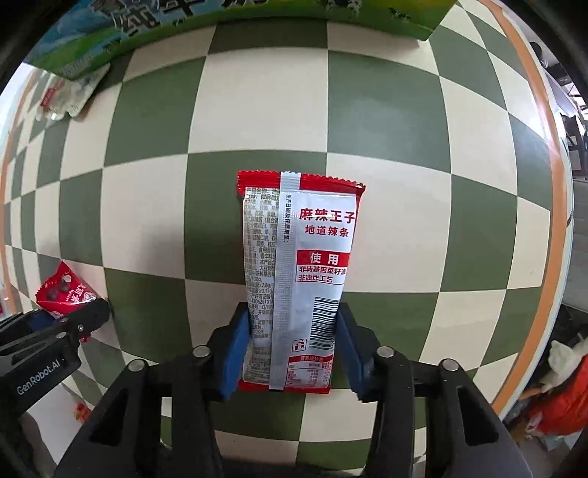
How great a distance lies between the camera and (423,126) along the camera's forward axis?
12.6cm

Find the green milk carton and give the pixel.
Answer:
(146,33)

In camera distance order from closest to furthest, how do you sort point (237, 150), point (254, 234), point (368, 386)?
1. point (368, 386)
2. point (254, 234)
3. point (237, 150)

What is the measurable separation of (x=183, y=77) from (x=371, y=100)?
0.145 metres

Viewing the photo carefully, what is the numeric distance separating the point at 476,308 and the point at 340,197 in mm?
165

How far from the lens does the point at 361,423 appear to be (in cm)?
17.0

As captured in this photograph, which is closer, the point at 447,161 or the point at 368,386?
the point at 368,386

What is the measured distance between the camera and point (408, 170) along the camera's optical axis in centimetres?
13.3

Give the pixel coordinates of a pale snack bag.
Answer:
(74, 92)

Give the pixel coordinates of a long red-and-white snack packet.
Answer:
(297, 279)

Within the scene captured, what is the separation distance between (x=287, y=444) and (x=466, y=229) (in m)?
0.270

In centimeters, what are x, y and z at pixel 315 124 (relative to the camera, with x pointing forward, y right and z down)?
(13.1, 1.5, -8.1)

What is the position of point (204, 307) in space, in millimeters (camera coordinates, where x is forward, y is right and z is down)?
(154, -65, 43)

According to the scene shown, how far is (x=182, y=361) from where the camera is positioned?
0.069 metres

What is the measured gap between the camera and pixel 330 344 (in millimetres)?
120

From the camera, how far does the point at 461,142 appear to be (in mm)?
126

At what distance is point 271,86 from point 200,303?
16.3cm

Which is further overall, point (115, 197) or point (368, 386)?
point (115, 197)

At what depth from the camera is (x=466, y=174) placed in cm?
13.0

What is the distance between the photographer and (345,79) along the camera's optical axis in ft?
0.406
